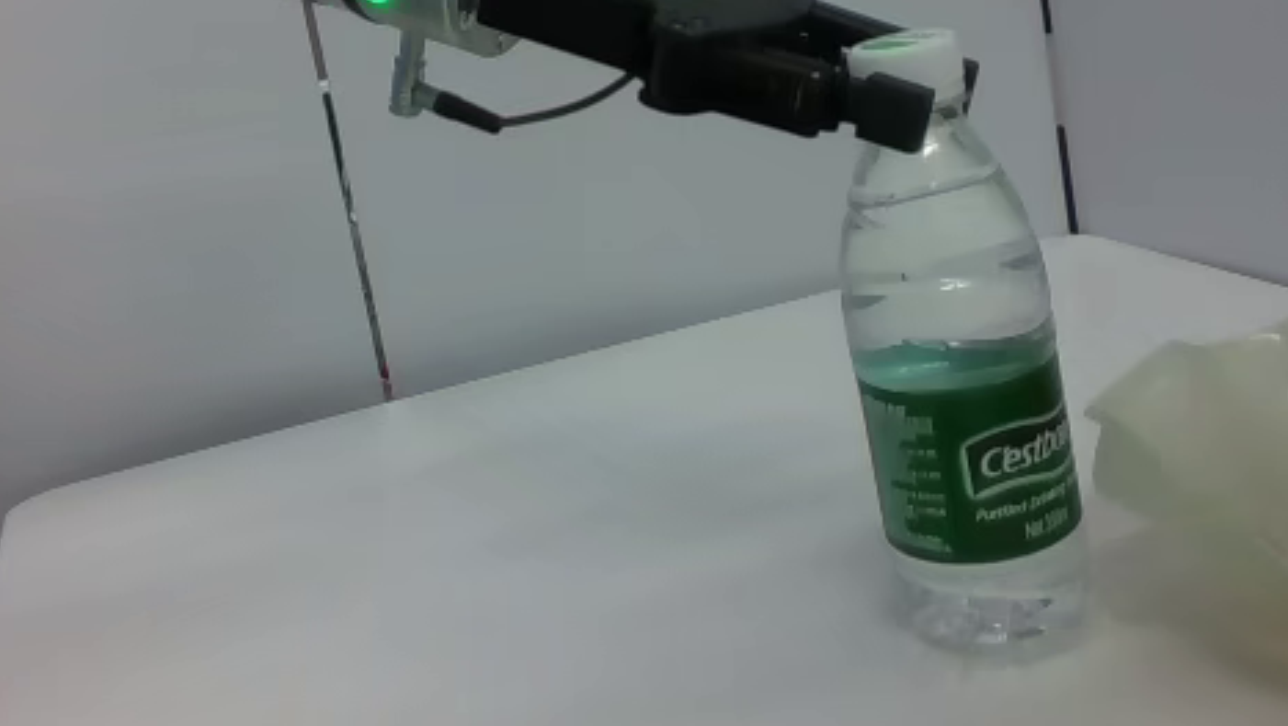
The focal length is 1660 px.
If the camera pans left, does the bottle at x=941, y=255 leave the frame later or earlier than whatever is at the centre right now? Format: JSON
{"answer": "earlier"}
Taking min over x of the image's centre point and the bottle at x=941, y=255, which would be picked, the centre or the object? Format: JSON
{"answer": "the centre"}
